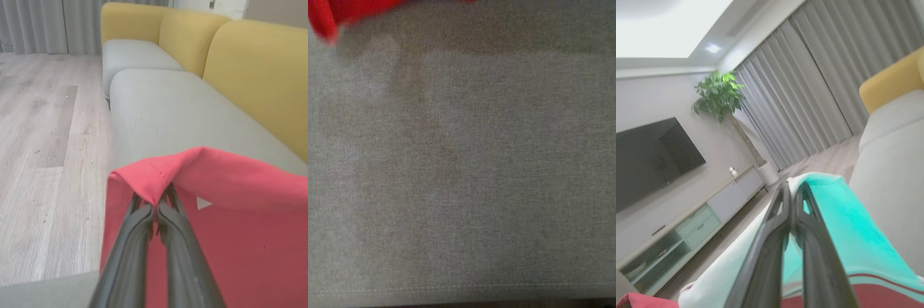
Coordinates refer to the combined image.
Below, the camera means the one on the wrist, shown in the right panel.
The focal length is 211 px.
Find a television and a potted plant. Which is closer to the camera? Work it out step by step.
Television: at (633, 162), depth ≈ 220.2 cm
Potted plant: at (718, 94), depth ≈ 323.4 cm
Depths: 220.2 < 323.4
Closer to the camera: television
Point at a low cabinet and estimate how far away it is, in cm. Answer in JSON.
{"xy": [688, 235], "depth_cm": 212.5}
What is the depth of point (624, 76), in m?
2.51
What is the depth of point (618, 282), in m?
1.69
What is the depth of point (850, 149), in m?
2.90
